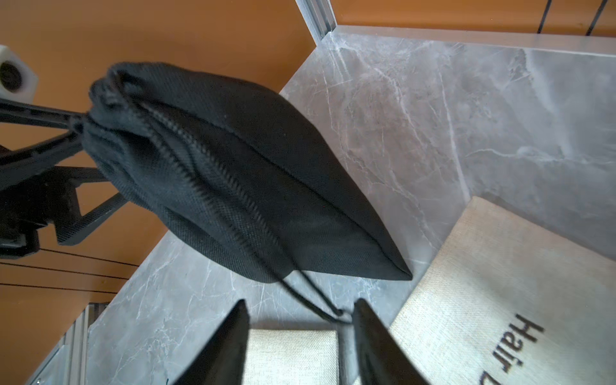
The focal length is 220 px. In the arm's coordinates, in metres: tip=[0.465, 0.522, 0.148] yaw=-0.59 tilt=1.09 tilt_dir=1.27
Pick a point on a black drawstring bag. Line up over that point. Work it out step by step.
Black drawstring bag: pixel (200, 143)
Going straight down, the gripper lands at: (370, 321)
Error right in the picture ≈ -0.011 m
Error up in the picture ≈ 0.047 m
Picture right, in the arm's axes = (cos(yaw), sin(yaw)) = (cos(-0.59), sin(-0.59)) = (0.831, -0.556)
Picture up, in the arm's axes = (-sin(yaw), cos(yaw)) = (0.556, 0.831)
Move = error right × picture right + error up × picture up = -0.011 × (0.831, -0.556) + 0.047 × (0.556, 0.831) = (0.017, 0.045) m
New position = tip + move = (0.465, 0.522) + (0.017, 0.045) = (0.482, 0.567) m
Distance to move = √(0.017² + 0.045²) = 0.048 m
Already lined up (within 0.02 m)? 0.048 ≥ 0.02, so no
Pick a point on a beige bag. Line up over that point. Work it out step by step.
Beige bag: pixel (508, 314)
Going straight down, the gripper lands at: (370, 321)
Error right in the picture ≈ 0.094 m
Error up in the picture ≈ 0.003 m
Picture right, in the arm's axes = (cos(yaw), sin(yaw)) = (cos(-0.59), sin(-0.59)) = (0.831, -0.556)
Picture up, in the arm's axes = (-sin(yaw), cos(yaw)) = (0.556, 0.831)
Move = error right × picture right + error up × picture up = 0.094 × (0.831, -0.556) + 0.003 × (0.556, 0.831) = (0.080, -0.050) m
New position = tip + move = (0.465, 0.522) + (0.080, -0.050) = (0.545, 0.472) m
Distance to move = √(0.080² + (-0.050)²) = 0.094 m
Already lined up (within 0.02 m)? 0.094 ≥ 0.02, so no
